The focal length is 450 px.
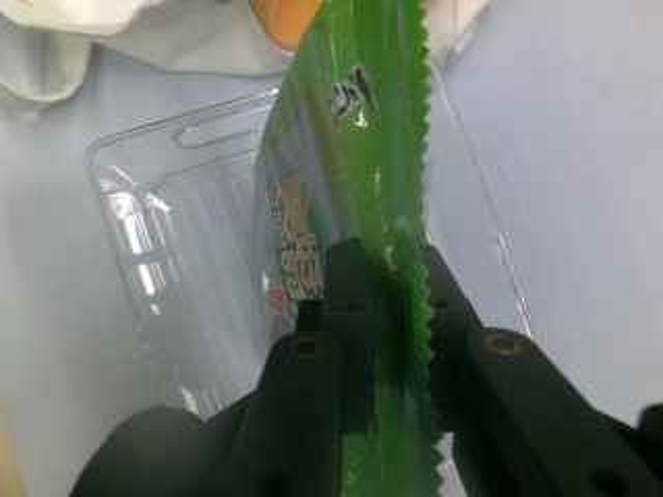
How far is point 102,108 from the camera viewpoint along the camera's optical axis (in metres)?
0.252

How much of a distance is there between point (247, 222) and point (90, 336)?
10.5 cm

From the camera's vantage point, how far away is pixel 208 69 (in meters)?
0.258

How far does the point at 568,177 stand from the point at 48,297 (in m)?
0.319

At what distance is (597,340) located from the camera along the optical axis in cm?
28.8

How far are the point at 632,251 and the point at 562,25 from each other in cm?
15.7

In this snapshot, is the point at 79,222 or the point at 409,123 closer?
the point at 409,123

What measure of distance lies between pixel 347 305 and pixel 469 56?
0.848ft

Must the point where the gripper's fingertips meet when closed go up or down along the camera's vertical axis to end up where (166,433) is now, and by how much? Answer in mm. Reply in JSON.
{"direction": "down", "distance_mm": 17}

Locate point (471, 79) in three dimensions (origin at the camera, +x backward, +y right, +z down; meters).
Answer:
(-0.285, 0.089, -0.108)

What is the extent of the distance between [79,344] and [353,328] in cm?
22.1

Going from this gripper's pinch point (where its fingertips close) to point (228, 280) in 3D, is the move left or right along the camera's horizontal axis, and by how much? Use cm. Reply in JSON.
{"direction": "left", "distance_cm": 6.8}

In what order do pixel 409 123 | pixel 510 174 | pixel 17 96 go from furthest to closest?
pixel 510 174 → pixel 17 96 → pixel 409 123

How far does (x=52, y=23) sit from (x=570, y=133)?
0.303m

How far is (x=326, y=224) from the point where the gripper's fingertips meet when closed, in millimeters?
23

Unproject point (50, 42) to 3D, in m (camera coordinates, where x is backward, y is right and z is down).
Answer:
(-0.250, -0.155, -0.114)

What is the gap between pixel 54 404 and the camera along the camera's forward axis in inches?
9.52

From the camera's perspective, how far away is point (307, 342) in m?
0.074

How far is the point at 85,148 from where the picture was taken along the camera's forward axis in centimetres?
25.0

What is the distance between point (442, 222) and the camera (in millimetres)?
280

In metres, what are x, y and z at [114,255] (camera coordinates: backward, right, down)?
(-0.249, -0.119, 0.004)

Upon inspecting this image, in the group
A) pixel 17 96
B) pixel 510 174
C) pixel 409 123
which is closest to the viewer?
pixel 409 123

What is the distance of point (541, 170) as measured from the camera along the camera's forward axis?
11.36 inches

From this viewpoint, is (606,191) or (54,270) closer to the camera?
(54,270)

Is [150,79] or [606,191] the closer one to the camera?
[150,79]

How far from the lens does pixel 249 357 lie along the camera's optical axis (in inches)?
10.04

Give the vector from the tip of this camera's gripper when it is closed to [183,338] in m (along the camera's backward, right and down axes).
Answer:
(-0.139, -0.093, 0.044)
